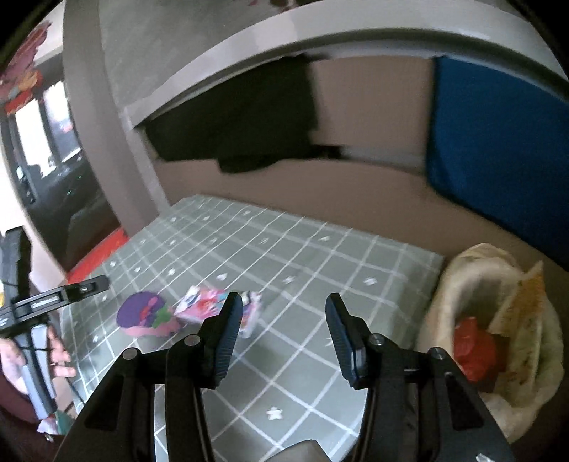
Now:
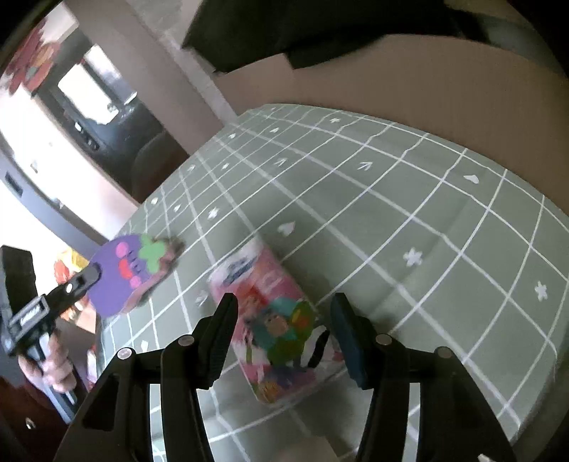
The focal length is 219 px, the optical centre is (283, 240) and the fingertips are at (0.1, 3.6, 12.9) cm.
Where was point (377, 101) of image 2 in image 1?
[274, 199]
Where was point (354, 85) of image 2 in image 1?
[260, 189]
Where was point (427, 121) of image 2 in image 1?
[305, 210]
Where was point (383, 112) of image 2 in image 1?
[278, 206]
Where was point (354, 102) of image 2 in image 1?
[260, 199]
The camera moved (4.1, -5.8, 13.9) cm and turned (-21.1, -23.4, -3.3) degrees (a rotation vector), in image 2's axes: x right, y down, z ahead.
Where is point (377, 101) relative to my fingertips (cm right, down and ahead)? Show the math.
Same point in image 1: (274, 199)
Lens distortion: too large to triangulate
Depth by eye ~ 20.7 cm
Right of the camera ~ 11.3 cm
Down from the camera ~ -16.8 cm
From the fingertips = (right, down, depth) - fingertips = (11.3, -16.8, 20.7) - (0.1, 3.6, 12.9) = (11.2, -20.4, 7.8) cm
Is that point where the fingertips would close? no
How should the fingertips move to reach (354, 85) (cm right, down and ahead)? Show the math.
Same point in image 1: (260, 189)
Lens distortion: too large to triangulate
Depth by eye ~ 21.5 cm
Right of the camera ~ 8.9 cm
Down from the camera ~ -19.6 cm
From the fingertips = (right, down, depth) - fingertips = (8.9, -19.6, 21.5) - (0.1, 3.6, 12.9) = (8.8, -23.2, 8.6) cm
Is that point where the fingertips would close? no
